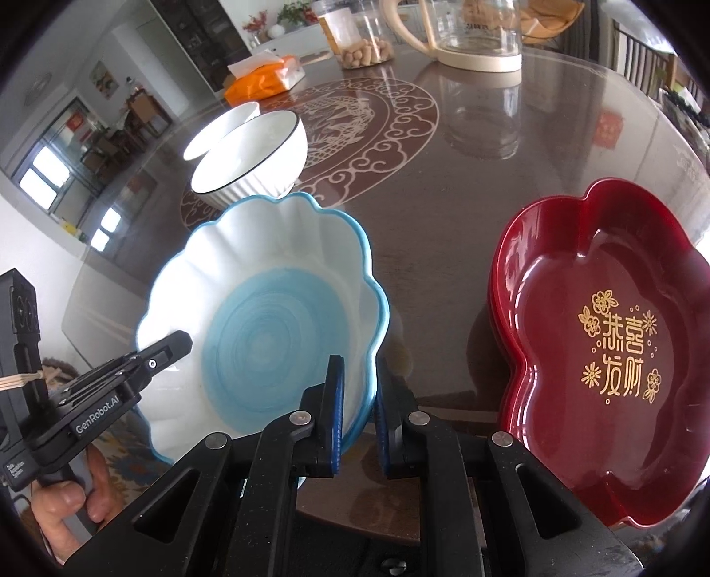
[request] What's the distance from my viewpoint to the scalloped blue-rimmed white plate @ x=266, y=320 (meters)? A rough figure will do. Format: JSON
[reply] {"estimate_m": 0.17}
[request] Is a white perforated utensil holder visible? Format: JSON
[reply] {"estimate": false}
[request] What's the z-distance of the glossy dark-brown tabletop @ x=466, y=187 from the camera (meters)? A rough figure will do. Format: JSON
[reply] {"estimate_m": 0.18}
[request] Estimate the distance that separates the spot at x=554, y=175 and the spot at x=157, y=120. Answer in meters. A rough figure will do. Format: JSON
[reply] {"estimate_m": 4.88}
